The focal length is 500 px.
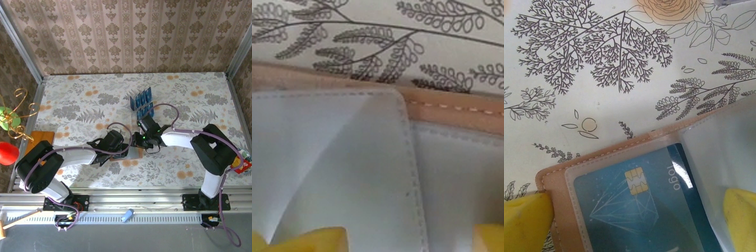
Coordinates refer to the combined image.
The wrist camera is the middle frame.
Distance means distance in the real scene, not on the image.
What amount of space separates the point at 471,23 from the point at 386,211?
1.82 inches

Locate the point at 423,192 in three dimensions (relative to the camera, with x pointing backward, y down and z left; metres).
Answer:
(-0.106, 0.014, -0.010)

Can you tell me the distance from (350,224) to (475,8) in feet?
0.192

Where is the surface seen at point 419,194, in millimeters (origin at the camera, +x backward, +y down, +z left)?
(-107, 14, -9)

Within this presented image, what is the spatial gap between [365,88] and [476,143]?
1.05 inches

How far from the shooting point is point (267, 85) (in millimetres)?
125

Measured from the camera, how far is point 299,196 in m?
0.126

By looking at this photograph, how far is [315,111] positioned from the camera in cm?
11.7

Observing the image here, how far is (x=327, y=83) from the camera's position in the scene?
4.49 inches

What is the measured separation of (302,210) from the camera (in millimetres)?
127

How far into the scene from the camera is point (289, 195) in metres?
0.128

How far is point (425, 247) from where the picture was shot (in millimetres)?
110

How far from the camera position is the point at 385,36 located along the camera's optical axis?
103 millimetres

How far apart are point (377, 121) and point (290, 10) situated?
34 mm

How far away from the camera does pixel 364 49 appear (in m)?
0.106

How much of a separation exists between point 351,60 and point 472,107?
30 mm

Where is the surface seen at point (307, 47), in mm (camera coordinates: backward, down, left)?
(-116, -18, 16)

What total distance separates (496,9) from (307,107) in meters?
0.052
